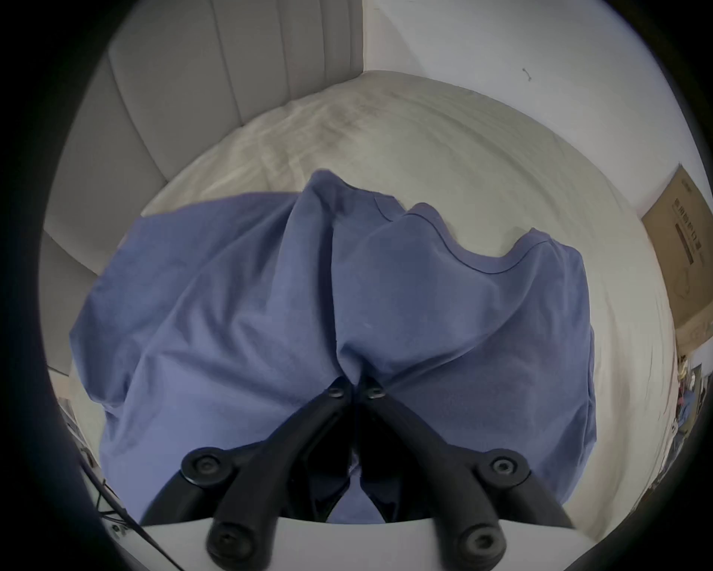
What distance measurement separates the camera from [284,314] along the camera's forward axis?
4.32 inches

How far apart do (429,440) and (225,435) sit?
0.367ft

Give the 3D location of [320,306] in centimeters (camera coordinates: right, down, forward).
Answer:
(-1.9, 1.1, 11.2)

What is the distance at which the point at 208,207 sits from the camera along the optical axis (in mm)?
156

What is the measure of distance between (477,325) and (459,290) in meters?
0.023

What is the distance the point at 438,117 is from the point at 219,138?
37.0cm

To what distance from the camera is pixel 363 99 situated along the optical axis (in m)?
0.306

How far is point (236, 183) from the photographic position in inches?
7.23

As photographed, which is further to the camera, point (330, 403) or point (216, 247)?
point (216, 247)

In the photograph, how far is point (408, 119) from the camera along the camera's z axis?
25.9 centimetres

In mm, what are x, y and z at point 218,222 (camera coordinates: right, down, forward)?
(-114, -52, 147)

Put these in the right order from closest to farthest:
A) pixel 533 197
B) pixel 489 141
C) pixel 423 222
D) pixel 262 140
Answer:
pixel 423 222 → pixel 533 197 → pixel 262 140 → pixel 489 141

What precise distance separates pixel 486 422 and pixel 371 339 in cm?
9.0

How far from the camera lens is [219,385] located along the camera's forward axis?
10.0 cm

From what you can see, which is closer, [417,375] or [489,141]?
[417,375]

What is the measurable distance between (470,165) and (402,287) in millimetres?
208

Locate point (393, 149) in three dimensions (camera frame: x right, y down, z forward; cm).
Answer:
(4.2, -15.8, 21.1)

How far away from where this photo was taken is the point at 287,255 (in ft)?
0.399

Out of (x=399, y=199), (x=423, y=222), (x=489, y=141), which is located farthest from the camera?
(x=489, y=141)

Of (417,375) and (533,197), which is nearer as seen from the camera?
(417,375)

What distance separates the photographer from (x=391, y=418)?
0.221 ft

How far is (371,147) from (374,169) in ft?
0.156

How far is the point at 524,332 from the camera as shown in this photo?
0.374 feet
